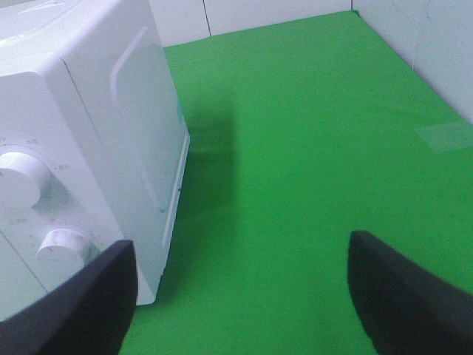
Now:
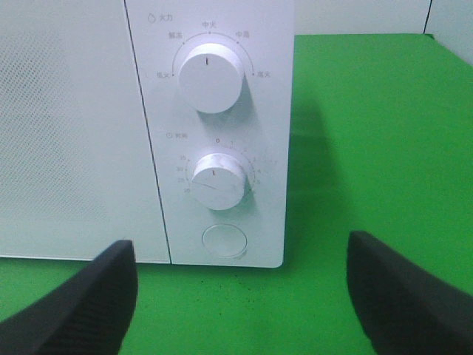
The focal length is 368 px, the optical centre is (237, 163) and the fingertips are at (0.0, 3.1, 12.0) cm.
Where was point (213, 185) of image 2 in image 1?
[55, 258]
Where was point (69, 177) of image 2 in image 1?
out of view
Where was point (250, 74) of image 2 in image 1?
[53, 168]
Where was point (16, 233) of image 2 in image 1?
out of view
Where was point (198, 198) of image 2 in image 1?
[49, 269]
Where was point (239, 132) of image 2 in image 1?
[67, 211]
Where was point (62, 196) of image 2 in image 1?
out of view
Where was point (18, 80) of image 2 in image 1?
out of view
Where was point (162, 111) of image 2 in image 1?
out of view
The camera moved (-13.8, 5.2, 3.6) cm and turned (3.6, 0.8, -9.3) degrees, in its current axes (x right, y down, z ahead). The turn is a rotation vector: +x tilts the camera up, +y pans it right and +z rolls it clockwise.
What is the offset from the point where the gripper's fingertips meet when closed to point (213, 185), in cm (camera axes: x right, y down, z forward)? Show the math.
Match in image 1: (55, 258)
Lens distortion: small
Without the rotation = (55, 258) rotated by (-3.6, -0.8, 9.3) degrees = (30, 252)
Shift in x = 30 - 213 = -183 px
Pixels from centre = 30 - 237 = -207 px
Depth = (focal length · move right - pixels from centre · move ahead) / shift = (368 · (-13.8) - (-207) · 3.6) / (-183) = (-5078.4 - (-745.2)) / (-183) = -4333.2 / (-183) = 23.7 cm
Right of the camera = (x - centre x) · depth / focal length = (213 - 237) · 23.7 / 368 = -1.5 cm
Down from the camera = (y - centre y) · depth / focal length = (185 - 163) · 23.7 / 368 = 1.4 cm
From the fingertips = (right, down, depth) - fingertips = (-1.5, 1.4, 23.7) - (0.0, 3.1, 12.0) = (-1.5, -1.7, 11.7) cm
Between the fingers? no
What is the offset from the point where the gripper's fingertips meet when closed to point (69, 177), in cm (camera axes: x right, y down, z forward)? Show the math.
Match in image 1: out of view, so can't triangulate
Depth ≈ 26.9 cm
Right of the camera = (x - centre x) · depth / focal length = (69 - 237) · 26.9 / 368 = -12.3 cm
Down from the camera = (y - centre y) · depth / focal length = (177 - 163) · 26.9 / 368 = 1.0 cm
From the fingertips = (right, down, depth) - fingertips = (-12.3, 1.0, 26.9) - (0.0, 3.1, 12.0) = (-12.3, -2.1, 14.9) cm
Between the fingers? no
